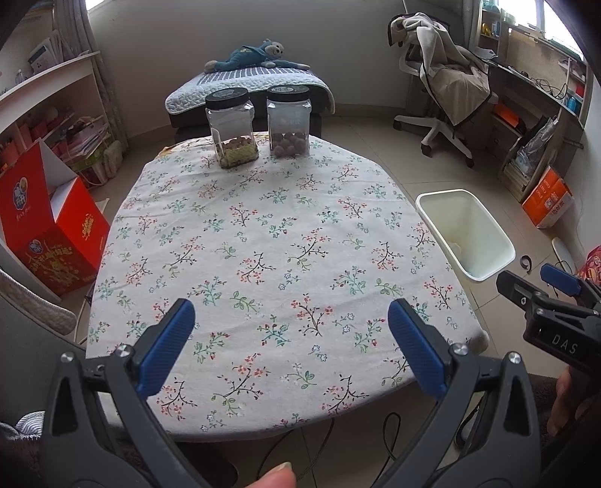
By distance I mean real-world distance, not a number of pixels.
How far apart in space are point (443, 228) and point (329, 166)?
353mm

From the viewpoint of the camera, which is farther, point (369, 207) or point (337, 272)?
point (369, 207)

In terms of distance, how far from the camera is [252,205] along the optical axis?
0.414 m

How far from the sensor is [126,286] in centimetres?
30.1

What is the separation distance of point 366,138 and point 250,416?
4.255 ft

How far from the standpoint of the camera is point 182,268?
0.327 metres

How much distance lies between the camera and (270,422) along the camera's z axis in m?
0.196

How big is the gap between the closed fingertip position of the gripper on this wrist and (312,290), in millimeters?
180

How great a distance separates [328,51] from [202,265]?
1.369 metres

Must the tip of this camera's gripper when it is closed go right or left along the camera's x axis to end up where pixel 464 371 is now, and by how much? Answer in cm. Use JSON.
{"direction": "right", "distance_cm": 6.1}

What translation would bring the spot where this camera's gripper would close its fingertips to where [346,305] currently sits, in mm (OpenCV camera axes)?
(73, 56, 158)

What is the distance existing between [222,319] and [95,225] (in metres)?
0.711

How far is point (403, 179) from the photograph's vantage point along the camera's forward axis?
907 millimetres

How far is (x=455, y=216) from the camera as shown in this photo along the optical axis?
49.1 cm

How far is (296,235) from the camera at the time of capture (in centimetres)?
36.7

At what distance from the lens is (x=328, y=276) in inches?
12.52

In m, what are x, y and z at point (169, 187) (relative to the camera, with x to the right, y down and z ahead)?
(-0.271, -0.110, 0.459)

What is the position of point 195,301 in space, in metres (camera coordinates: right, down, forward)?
(-0.132, 0.091, 0.292)

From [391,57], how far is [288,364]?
1.689 meters

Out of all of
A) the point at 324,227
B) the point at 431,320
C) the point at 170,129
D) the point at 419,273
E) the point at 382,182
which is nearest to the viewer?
the point at 431,320

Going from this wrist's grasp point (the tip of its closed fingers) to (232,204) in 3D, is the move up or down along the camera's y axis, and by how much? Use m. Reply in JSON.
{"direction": "up", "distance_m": 0.093}

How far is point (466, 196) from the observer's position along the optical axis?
17.75 inches

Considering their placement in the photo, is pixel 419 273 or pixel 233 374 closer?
pixel 233 374

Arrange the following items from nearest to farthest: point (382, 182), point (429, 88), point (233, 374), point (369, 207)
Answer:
point (233, 374) < point (369, 207) < point (382, 182) < point (429, 88)

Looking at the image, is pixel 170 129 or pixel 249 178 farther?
pixel 170 129

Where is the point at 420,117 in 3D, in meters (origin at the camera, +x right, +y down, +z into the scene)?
(0.828, -0.757, 1.165)

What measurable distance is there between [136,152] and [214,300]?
4.434 feet
